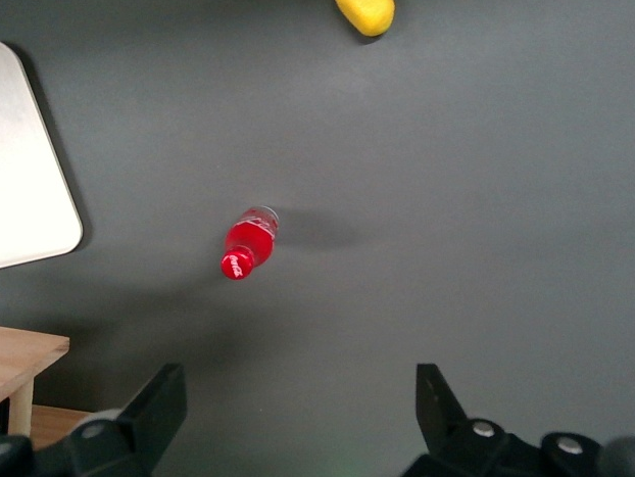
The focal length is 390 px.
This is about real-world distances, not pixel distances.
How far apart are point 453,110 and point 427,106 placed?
36mm

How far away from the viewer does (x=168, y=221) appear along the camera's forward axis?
0.531 metres

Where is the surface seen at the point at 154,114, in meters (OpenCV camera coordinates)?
(-0.207, -0.157, 0.498)

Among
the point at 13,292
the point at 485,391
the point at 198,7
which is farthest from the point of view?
the point at 485,391

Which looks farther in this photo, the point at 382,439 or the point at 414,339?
the point at 382,439

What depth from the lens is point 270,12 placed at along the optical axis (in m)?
0.477

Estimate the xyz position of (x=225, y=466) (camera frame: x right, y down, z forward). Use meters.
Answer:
(-0.147, 0.363, 0.625)

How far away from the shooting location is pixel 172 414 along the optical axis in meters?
0.132

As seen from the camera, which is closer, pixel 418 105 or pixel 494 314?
pixel 418 105

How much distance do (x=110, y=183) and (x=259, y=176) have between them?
0.196 metres

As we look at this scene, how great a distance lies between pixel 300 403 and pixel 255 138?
1.310 feet

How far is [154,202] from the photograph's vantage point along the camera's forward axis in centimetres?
52.4

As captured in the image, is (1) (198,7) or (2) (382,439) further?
(2) (382,439)

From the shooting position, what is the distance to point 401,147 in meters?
0.521

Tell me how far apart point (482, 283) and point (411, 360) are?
15.5 centimetres

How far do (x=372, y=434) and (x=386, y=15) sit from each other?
595 millimetres

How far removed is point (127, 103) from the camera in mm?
494

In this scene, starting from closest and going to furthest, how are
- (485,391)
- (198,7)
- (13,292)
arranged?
(198,7) < (13,292) < (485,391)

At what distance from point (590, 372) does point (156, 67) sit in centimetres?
77.2

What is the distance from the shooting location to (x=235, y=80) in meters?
0.493

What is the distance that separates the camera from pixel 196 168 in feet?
1.693

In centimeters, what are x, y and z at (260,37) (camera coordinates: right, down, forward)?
(-7.0, -24.9, 48.3)

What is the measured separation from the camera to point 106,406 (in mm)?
592
